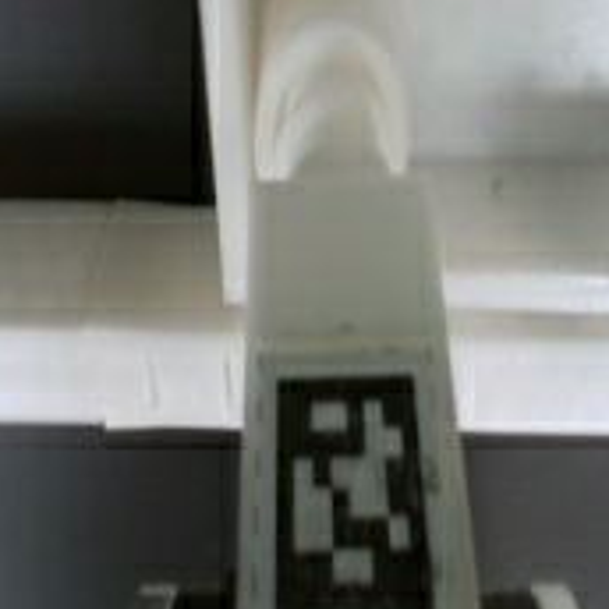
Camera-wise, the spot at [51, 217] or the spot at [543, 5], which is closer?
spot at [543, 5]
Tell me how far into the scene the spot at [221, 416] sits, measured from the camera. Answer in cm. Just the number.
15.2
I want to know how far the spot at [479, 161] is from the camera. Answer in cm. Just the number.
15.6
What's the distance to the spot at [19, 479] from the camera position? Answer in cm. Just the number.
21.3
